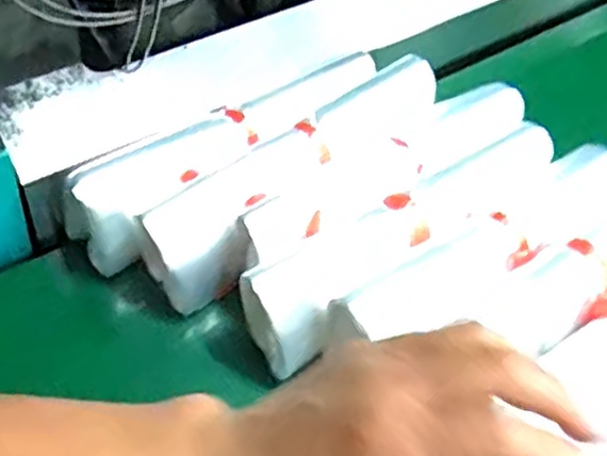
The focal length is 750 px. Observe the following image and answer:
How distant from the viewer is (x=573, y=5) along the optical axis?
61.5 cm

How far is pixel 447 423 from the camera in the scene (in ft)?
0.80

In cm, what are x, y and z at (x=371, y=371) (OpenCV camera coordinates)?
(2.4, 5.1, 26.4)

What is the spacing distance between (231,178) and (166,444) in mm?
169

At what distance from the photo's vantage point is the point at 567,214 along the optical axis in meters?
0.42

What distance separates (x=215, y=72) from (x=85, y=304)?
159mm

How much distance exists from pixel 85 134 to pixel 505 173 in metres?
0.24

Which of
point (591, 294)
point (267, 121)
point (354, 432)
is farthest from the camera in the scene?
point (267, 121)

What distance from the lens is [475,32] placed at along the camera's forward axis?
0.55 meters

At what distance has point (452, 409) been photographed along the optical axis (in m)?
0.25

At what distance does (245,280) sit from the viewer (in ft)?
1.22

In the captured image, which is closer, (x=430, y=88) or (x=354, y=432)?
(x=354, y=432)

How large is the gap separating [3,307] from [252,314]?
0.508ft

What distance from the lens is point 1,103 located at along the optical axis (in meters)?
0.39

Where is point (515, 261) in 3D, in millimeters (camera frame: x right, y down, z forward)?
(111, 18, 397)

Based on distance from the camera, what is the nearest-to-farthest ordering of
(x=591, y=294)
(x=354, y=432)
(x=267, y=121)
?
(x=354, y=432) → (x=591, y=294) → (x=267, y=121)

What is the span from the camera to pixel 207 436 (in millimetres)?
278

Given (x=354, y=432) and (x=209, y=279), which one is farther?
(x=209, y=279)

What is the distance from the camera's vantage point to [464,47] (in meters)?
0.56

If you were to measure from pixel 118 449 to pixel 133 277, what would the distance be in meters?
0.19

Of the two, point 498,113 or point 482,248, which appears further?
point 498,113

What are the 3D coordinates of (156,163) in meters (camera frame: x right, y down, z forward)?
(-0.080, -0.035, 0.406)

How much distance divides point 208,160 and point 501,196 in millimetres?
163
